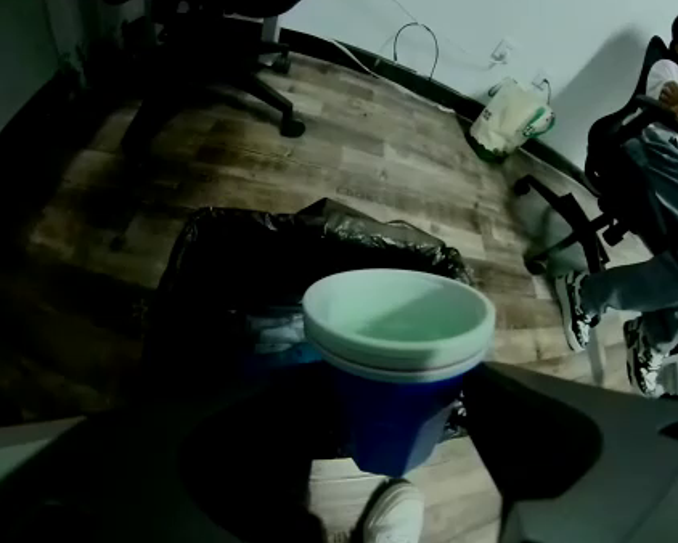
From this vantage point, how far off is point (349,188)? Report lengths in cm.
61.7
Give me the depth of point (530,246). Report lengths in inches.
28.6
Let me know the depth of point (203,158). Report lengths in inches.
21.8
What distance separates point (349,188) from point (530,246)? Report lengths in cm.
71.6
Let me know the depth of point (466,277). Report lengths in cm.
23.5
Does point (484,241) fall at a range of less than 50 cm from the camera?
no
